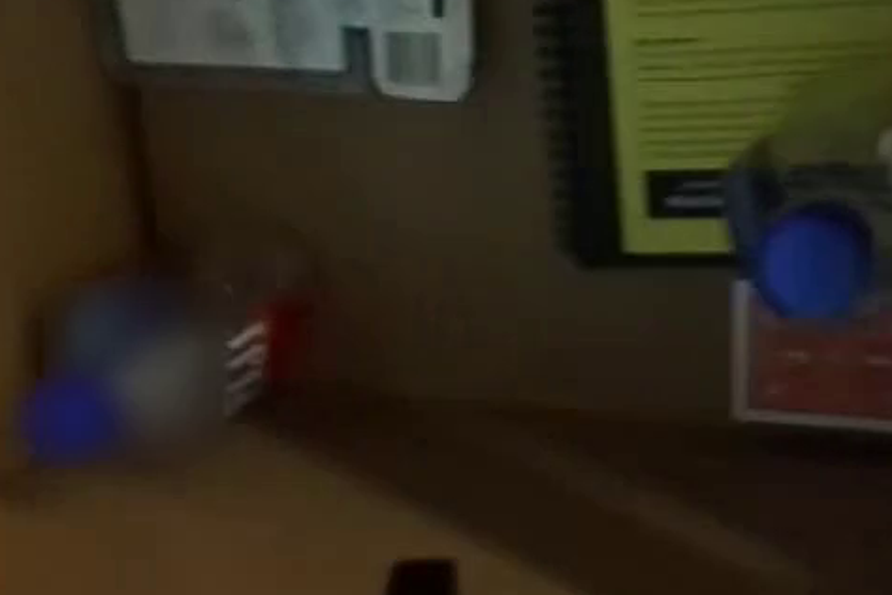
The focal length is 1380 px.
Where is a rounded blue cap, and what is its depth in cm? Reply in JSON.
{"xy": [815, 241], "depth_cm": 36.6}
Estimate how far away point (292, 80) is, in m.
0.60
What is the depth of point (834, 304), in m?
0.37
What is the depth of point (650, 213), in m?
0.57
